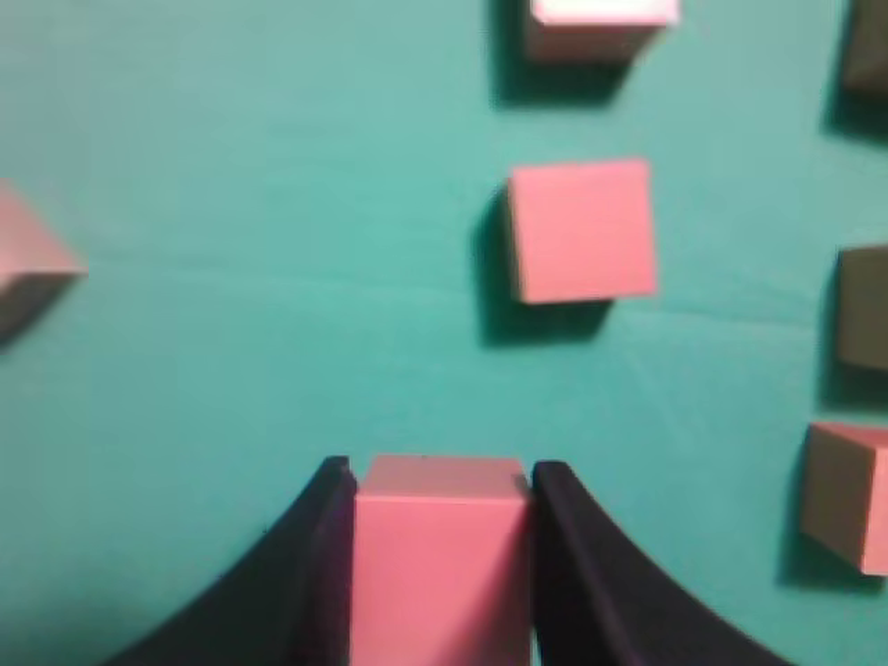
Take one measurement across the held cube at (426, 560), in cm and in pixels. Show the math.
Real span: about 2.8 cm
Endpoints: (353, 560), (530, 560)
Apparent span = 530 - 353 = 177 px
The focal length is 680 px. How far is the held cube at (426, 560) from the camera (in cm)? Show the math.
Depth = focal length * real span / apparent span = 680 * 2.8 / 177 = 10.8 cm
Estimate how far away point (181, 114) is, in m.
0.172
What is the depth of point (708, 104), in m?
0.174
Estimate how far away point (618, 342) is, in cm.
18.1
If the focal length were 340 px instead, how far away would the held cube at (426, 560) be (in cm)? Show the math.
Depth = focal length * real span / apparent span = 340 * 2.8 / 177 = 5.4 cm
